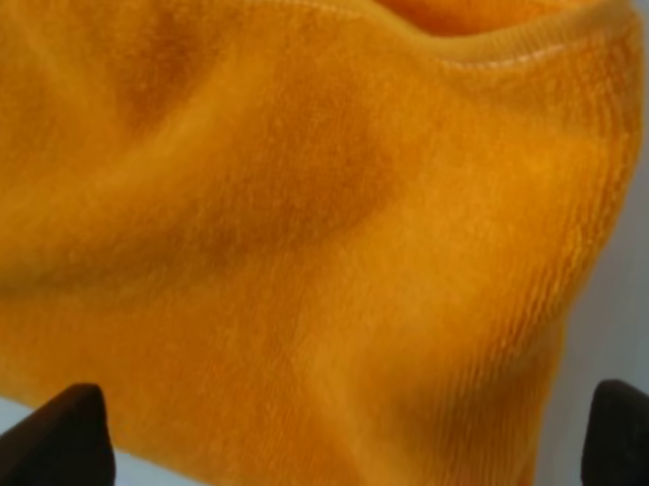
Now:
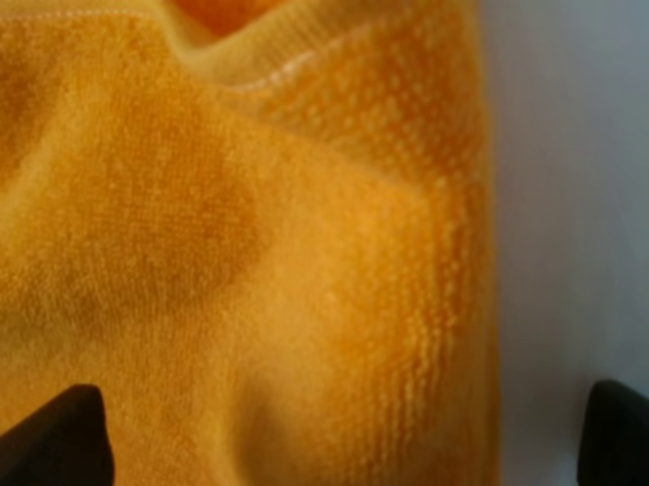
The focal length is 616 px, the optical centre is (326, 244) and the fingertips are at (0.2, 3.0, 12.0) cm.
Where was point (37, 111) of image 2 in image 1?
[191, 75]
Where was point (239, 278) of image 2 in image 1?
[363, 223]
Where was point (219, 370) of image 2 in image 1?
[329, 298]
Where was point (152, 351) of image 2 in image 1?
[266, 283]
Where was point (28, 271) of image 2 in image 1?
[182, 207]
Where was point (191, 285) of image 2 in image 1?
[317, 227]
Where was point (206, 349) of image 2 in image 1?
[318, 282]
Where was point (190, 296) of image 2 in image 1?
[313, 236]
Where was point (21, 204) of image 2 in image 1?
[177, 150]
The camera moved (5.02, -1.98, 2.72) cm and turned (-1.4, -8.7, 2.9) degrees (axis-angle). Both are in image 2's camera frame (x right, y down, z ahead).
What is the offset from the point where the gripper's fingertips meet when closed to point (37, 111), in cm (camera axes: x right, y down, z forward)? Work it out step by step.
In image 1: (191, 75)
Lens distortion: small
Without the rotation = (191, 75) rotated by (1.4, 8.7, -2.9) degrees = (277, 67)
Shift in x = 277 - 37 = 240 px
Pixels from centre = 277 - 326 = -49 px
Depth = (focal length * move right - pixels from centre * move ahead) / shift = (616 * 5.02 - (-49) * 2.72) / 240 = (3092.32 - (-133.28)) / 240 = 3225.6 / 240 = 13.4 cm
Right of the camera = (x - centre x) * depth / focal length = (37 - 326) * 13.4 / 616 = -6.3 cm
Down from the camera = (y - centre y) * depth / focal length = (111 - 244) * 13.4 / 616 = -2.9 cm
From the fingertips = (right, down, depth) - fingertips = (-6.3, -2.9, 13.4) - (0.2, 3.0, 12.0) = (-6.5, -5.9, 1.4) cm
Between the fingers? no
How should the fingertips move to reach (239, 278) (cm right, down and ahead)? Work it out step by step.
In image 1: (363, 223)
Lens distortion: small
Without the rotation = (363, 223) rotated by (1.4, 8.7, -2.9) degrees = (457, 203)
Shift in x = 457 - 239 = 218 px
Pixels from centre = 457 - 326 = 131 px
Depth = (focal length * move right - pixels from centre * move ahead) / shift = (616 * 5.02 - 131 * 2.72) / 218 = (3092.32 - 356.32) / 218 = 2736 / 218 = 12.6 cm
Right of the camera = (x - centre x) * depth / focal length = (239 - 326) * 12.6 / 616 = -1.8 cm
Down from the camera = (y - centre y) * depth / focal length = (278 - 244) * 12.6 / 616 = 0.7 cm
From the fingertips = (right, down, depth) - fingertips = (-1.8, 0.7, 12.6) - (0.2, 3.0, 12.0) = (-2.0, -2.3, 0.6) cm
Between the fingers? no
